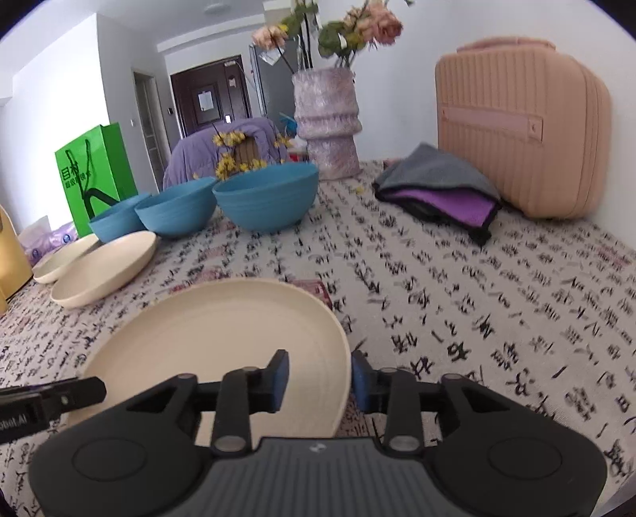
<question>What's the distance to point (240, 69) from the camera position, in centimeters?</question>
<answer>Roughly 367cm from the viewpoint.</answer>
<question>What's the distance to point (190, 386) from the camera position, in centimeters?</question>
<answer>Roughly 8cm from the viewpoint.</answer>
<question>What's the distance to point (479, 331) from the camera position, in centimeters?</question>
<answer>Roughly 19cm from the viewpoint.</answer>
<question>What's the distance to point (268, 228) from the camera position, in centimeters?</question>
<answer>Roughly 38cm from the viewpoint.</answer>
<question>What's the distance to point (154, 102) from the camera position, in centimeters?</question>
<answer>Roughly 309cm from the viewpoint.</answer>
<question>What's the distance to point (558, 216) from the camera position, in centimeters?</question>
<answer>Roughly 29cm from the viewpoint.</answer>
